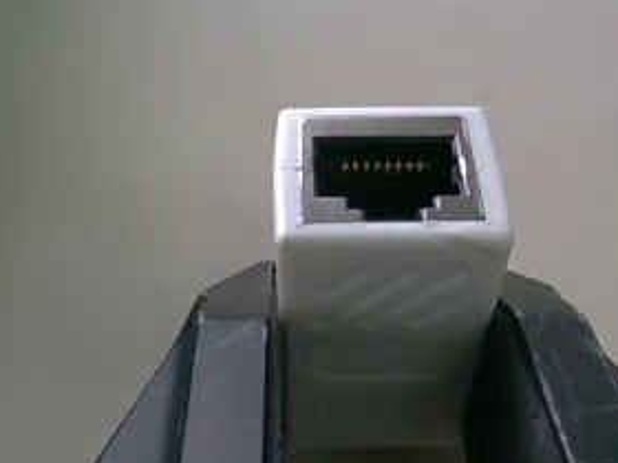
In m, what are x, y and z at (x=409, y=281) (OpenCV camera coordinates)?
(0.009, 0.004, 0.077)

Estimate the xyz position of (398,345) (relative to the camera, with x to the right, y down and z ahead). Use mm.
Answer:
(8, 11, 82)

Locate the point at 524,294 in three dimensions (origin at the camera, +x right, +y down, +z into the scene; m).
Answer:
(0.020, 0.006, 0.083)

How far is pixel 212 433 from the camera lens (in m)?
0.066

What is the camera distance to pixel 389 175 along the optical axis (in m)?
0.081

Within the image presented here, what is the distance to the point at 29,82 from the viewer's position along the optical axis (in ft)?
0.434

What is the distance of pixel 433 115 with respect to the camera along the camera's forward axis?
3.26 inches

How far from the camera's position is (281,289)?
7.8cm

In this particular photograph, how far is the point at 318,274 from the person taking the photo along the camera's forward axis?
0.077 metres

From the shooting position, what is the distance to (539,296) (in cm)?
8.2

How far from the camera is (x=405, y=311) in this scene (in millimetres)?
79

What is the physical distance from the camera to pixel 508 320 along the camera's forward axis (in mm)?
79
